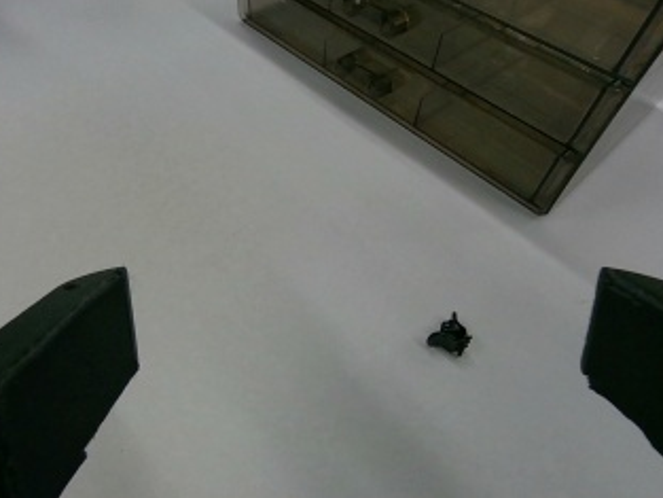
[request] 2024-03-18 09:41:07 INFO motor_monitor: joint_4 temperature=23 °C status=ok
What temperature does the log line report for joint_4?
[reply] 23 °C
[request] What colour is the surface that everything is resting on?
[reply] The surface is white or pale grey.
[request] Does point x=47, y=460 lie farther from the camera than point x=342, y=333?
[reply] No.
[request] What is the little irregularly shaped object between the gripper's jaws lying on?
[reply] It is lying on the plain, flat surface.
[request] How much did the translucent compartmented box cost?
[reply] The photo can't tell us that.
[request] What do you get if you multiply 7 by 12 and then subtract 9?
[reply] 75
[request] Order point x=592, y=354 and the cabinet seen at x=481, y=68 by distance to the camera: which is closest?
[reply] Point x=592, y=354.
